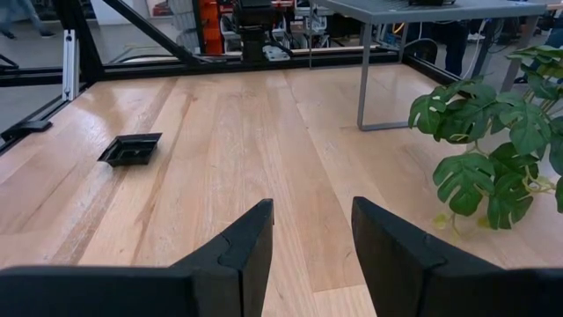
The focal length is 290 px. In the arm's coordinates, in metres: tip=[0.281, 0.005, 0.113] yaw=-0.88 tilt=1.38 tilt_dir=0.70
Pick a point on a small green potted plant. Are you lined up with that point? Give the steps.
Small green potted plant: pixel (493, 151)
Spot straight below the gripper: below the image
Gap right in the image ≈ 0.171 m
Gap up in the image ≈ 0.130 m
Image right, in the arm's axes = (cos(yaw), sin(yaw)) = (cos(-0.88), sin(-0.88)) = (0.637, -0.771)
Image up, in the arm's axes = (-sin(yaw), cos(yaw)) = (0.771, 0.637)
Move = gap right × image right + gap up × image up = 0.171 × (0.637, -0.771) + 0.130 × (0.771, 0.637) = (0.209, -0.049) m
Target = tip + move = (0.281, 0.005) + (0.209, -0.049) = (0.490, -0.044) m
Distance to move = √(0.209² + (-0.049)²) = 0.215 m
Lined up (within 0.02 m)? 0.215 ≥ 0.02, so no
